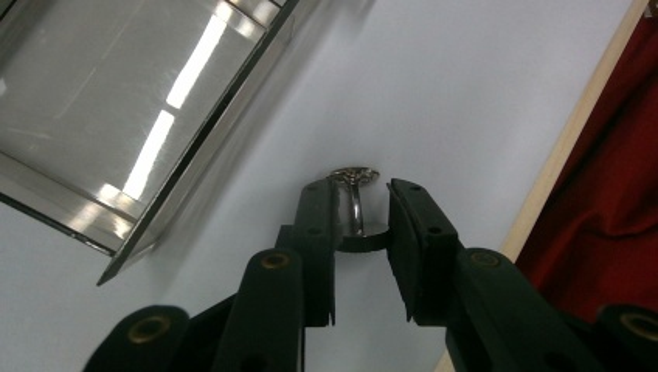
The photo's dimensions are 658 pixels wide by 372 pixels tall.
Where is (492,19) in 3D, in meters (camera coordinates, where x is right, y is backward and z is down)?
(0.060, -0.122, -0.061)

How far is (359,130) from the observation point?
0.113m

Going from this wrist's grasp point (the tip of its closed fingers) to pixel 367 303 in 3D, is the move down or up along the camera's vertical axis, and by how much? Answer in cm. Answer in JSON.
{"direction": "down", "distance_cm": 3.2}

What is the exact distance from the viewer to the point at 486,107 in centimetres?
12.2

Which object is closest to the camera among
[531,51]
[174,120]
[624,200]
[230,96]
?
[230,96]

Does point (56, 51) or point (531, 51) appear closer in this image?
point (56, 51)

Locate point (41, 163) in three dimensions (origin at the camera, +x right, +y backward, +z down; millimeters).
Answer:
(-81, -93, -6)

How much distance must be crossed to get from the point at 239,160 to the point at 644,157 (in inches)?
9.08

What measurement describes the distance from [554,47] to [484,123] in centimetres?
4.2

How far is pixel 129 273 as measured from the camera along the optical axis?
10.0 centimetres

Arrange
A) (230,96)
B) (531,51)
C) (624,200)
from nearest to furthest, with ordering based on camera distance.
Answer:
(230,96) → (531,51) → (624,200)

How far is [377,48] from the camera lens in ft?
0.373

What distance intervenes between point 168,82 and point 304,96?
0.135 ft

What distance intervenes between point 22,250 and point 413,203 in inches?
4.30

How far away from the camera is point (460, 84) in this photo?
0.393ft

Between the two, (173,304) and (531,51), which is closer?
(173,304)

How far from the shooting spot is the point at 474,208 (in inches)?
4.78

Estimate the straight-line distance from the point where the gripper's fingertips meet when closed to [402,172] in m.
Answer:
0.020

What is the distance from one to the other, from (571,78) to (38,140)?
181mm

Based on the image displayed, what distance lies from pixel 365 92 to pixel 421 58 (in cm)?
2.4

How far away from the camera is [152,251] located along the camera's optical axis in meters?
0.101

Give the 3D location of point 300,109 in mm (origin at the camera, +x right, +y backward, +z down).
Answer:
(-9, -109, -25)

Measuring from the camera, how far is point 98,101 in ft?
0.317

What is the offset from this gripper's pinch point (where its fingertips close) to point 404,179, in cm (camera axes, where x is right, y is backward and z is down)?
(1.6, -0.3, -1.0)

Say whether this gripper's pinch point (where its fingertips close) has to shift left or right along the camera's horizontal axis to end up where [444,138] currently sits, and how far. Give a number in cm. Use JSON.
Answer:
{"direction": "right", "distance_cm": 3.1}

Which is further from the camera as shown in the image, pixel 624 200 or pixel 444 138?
pixel 624 200

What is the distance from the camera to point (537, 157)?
0.415 feet
